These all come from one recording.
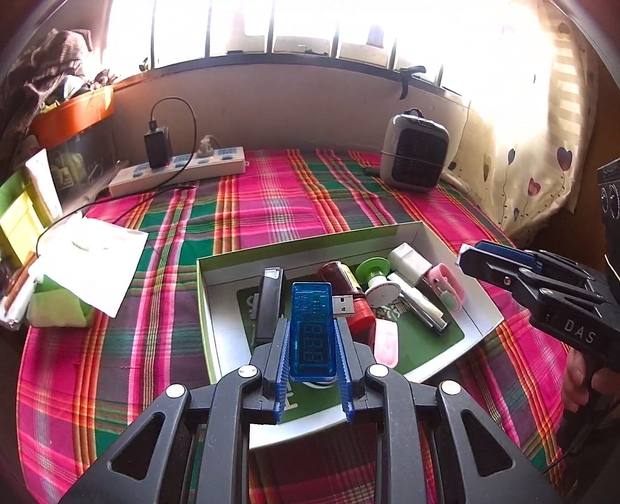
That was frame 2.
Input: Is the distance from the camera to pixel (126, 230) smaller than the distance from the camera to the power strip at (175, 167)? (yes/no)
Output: yes
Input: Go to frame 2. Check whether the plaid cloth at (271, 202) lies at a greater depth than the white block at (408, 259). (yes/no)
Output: yes
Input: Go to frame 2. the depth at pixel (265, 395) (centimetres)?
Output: around 7.1 cm
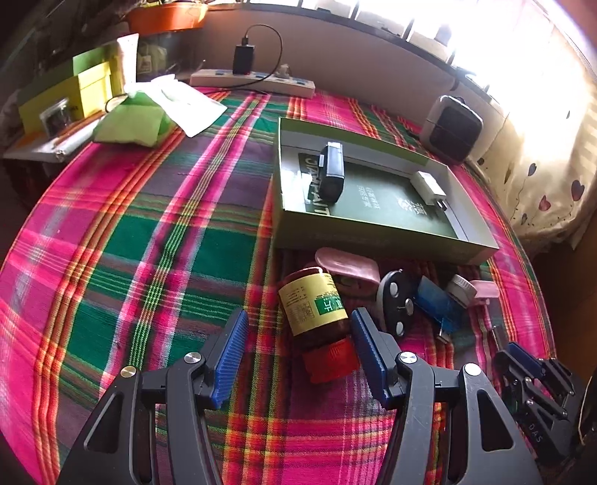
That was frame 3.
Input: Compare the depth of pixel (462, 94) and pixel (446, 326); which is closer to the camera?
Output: pixel (446, 326)
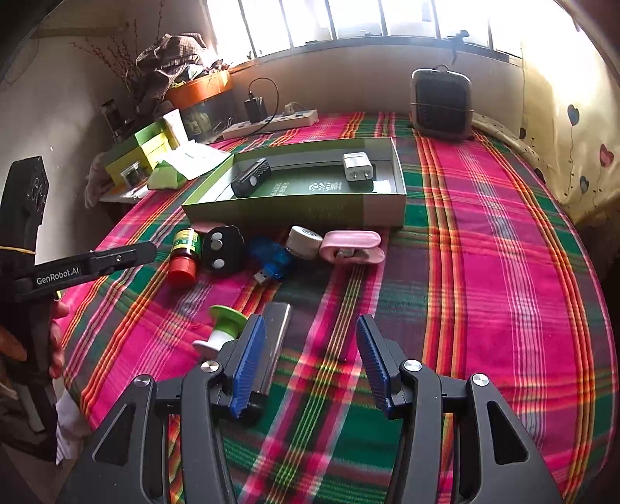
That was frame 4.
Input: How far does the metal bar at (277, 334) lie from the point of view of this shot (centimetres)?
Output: around 15.0 cm
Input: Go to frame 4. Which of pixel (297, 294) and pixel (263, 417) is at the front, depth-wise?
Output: pixel (263, 417)
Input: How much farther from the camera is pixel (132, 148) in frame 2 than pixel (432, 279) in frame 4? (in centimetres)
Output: 25.5 cm
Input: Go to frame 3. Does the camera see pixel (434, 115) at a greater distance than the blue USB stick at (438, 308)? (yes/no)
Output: yes
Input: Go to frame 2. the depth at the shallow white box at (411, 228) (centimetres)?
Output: around 25.4 cm
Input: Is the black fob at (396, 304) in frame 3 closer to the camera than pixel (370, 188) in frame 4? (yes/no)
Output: yes
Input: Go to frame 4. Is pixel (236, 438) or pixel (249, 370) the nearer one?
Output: pixel (249, 370)
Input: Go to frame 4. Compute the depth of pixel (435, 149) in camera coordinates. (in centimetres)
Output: around 31.4 cm
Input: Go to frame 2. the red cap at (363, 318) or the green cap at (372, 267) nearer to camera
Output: the red cap
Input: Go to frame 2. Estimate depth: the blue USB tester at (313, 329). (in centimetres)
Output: around 11.4 cm
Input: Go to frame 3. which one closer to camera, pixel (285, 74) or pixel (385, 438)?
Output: pixel (385, 438)
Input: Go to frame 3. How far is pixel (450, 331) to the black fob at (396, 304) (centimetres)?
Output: around 6.5 cm
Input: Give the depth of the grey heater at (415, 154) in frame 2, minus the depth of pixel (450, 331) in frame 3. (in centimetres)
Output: 19.8 cm
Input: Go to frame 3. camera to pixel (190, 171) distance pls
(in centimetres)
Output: around 18.5 cm
